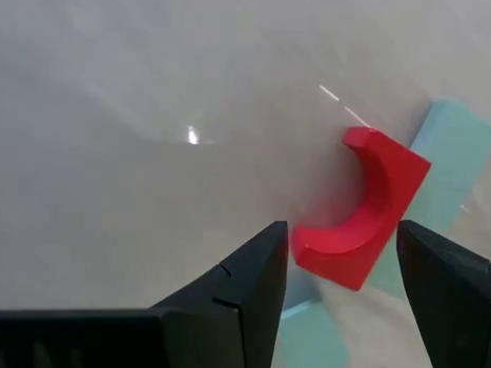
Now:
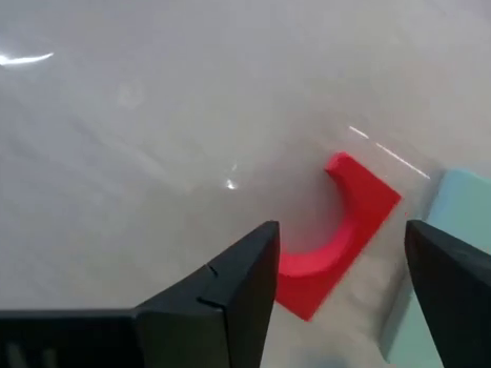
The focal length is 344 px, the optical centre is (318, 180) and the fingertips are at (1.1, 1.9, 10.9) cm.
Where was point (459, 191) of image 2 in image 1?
[447, 125]
